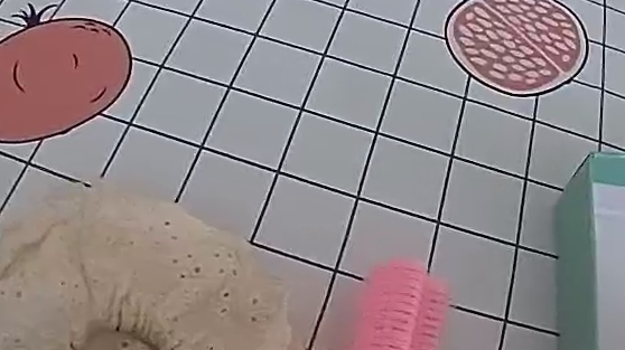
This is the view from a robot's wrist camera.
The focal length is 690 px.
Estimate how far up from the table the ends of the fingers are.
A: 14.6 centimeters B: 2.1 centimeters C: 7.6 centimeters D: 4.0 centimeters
C

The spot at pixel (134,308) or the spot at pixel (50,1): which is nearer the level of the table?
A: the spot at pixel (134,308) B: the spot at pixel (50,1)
B

